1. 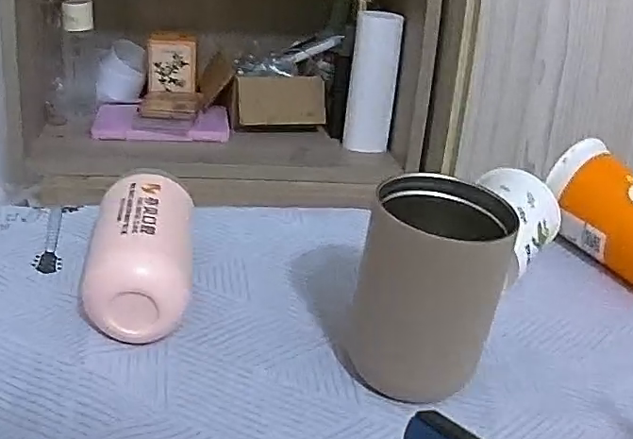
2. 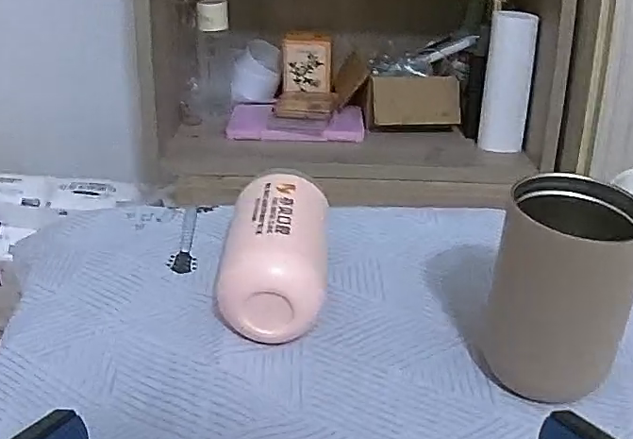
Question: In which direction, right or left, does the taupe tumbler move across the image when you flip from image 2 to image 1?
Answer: Left

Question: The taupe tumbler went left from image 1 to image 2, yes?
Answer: No

